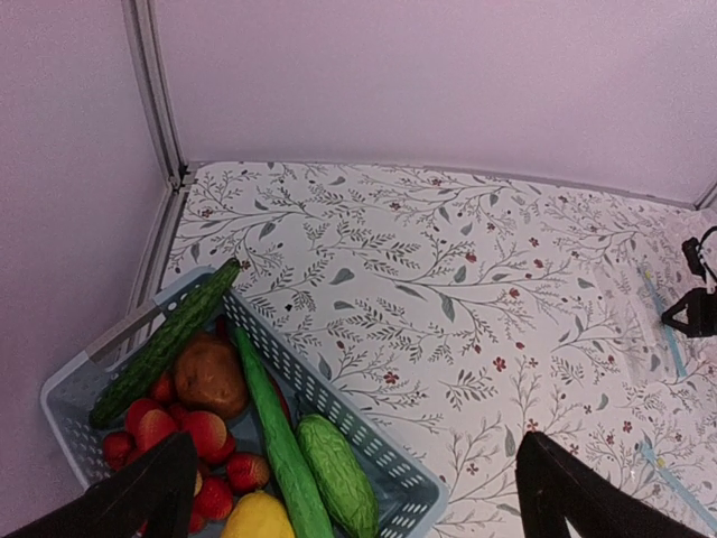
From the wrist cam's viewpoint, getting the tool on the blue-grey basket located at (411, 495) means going down.
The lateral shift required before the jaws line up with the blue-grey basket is 5.0cm to the right.
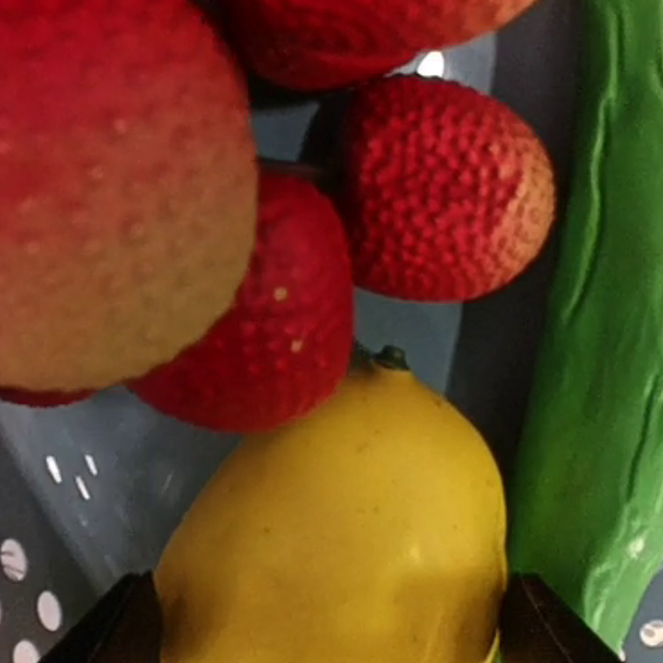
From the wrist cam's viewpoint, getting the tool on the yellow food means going up.
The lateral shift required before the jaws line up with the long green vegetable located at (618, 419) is 4.4cm to the right.
